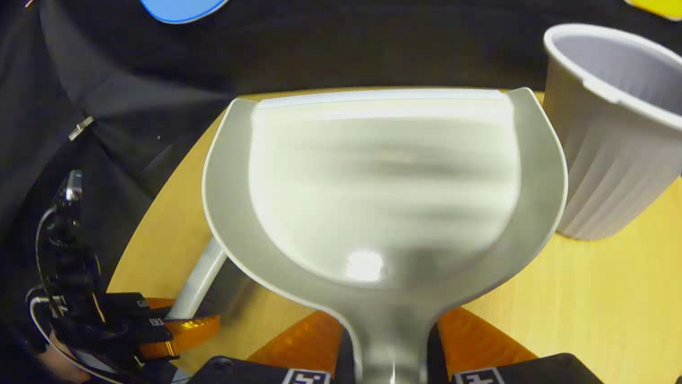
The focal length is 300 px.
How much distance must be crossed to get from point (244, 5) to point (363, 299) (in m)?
0.548

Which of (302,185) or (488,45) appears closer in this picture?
(302,185)

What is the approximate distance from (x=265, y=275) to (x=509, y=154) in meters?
0.145

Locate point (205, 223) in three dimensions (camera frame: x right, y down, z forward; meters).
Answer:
(-0.241, 0.066, 0.469)

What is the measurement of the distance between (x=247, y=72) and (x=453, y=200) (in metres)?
0.610

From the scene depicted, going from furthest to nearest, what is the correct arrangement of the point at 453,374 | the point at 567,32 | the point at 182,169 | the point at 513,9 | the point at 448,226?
the point at 182,169 > the point at 513,9 > the point at 567,32 > the point at 448,226 > the point at 453,374

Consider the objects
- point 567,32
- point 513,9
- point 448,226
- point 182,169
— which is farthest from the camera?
point 182,169

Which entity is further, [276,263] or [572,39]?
[572,39]

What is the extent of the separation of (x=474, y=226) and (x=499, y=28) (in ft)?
1.383

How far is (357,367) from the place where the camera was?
0.269 feet

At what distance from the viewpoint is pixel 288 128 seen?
0.567 ft

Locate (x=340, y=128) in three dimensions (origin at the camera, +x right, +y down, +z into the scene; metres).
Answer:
(-0.001, -0.041, 0.164)

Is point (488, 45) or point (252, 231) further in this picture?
point (488, 45)

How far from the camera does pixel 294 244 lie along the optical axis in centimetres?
15.1

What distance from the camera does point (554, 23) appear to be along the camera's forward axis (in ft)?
0.947

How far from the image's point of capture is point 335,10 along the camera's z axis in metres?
0.392

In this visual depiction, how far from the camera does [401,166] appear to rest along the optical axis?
5.95 inches

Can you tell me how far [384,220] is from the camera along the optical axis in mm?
145

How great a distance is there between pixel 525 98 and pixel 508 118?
18 mm

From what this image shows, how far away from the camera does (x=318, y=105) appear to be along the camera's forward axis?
0.557ft

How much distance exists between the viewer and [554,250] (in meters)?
0.275

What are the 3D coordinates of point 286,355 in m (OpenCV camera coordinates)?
(-0.022, 0.066, 0.087)

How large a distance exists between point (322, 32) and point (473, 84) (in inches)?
12.21
